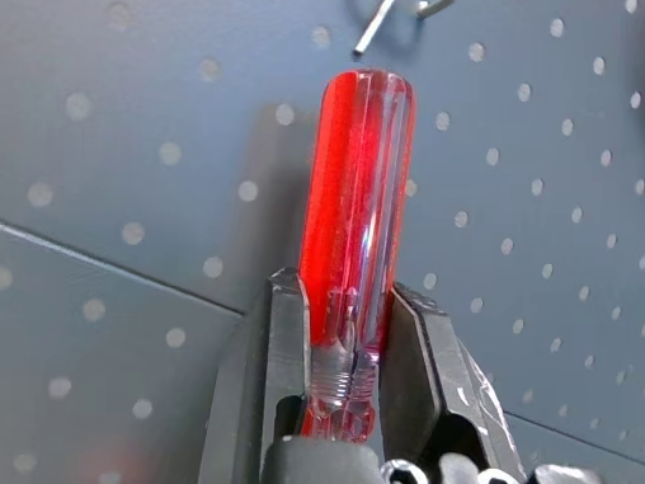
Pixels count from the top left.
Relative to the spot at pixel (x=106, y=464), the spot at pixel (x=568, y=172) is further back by 4.4 cm.
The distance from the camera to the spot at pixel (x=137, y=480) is 14.8 cm.
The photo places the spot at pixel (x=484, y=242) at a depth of 17.9 cm.
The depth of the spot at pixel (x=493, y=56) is 16.9 cm.
